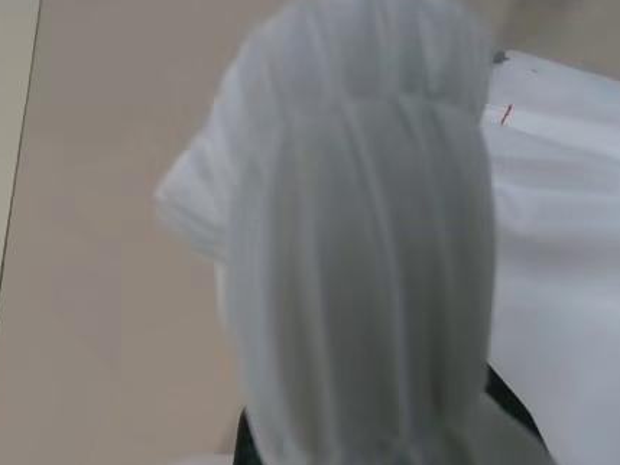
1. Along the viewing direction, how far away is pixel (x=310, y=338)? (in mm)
The camera is 64 millimeters from pixel (x=310, y=338).
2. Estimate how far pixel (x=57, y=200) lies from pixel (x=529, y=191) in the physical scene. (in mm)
I get 235 millimeters.
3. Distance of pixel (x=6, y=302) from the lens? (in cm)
27.8 centimeters from the camera.
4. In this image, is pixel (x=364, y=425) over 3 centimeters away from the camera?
yes
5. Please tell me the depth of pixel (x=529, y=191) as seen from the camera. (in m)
Its depth is about 0.218 meters.
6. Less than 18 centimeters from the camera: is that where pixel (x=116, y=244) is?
no
